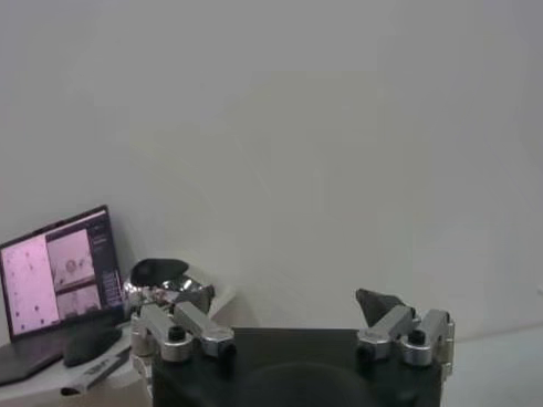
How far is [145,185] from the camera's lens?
83.6 centimetres

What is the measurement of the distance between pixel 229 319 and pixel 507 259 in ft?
1.807

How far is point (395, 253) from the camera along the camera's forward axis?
2.231 ft

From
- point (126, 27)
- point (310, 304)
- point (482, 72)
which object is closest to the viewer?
point (482, 72)

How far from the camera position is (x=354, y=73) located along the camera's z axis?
68.1cm

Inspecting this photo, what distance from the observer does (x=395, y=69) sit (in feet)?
2.162

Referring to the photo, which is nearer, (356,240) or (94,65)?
(356,240)

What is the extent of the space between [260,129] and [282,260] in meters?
0.270

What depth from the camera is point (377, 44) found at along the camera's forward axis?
66.5 cm

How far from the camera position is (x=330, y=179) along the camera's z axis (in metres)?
0.707

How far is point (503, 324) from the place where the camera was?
63.0 cm

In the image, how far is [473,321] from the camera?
0.645 meters

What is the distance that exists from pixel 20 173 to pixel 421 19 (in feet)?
3.311

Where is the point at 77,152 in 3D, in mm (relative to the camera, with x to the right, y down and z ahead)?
(-475, -126, 890)

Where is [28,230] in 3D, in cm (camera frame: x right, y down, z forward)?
(-64.4, 7.2, 95.7)

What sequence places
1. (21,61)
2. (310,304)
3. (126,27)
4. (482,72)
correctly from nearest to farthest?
(482,72)
(310,304)
(126,27)
(21,61)

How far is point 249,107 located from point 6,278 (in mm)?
792

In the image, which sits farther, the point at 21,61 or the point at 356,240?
the point at 21,61

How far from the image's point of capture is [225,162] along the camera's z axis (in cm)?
77.2

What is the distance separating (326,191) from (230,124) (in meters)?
0.246

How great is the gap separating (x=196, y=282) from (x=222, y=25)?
0.537m

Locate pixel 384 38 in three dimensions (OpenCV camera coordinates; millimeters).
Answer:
(206, -301, 661)

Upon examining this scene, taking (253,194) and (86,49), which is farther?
(86,49)
